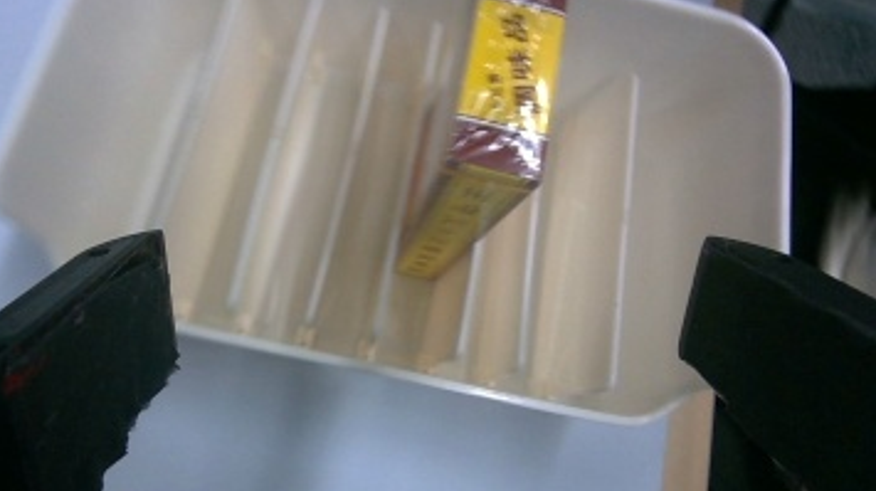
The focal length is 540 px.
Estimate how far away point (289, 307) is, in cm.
23.2
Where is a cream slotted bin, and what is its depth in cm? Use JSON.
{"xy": [719, 161], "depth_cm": 20.0}
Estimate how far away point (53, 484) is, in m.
0.062
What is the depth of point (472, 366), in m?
0.227
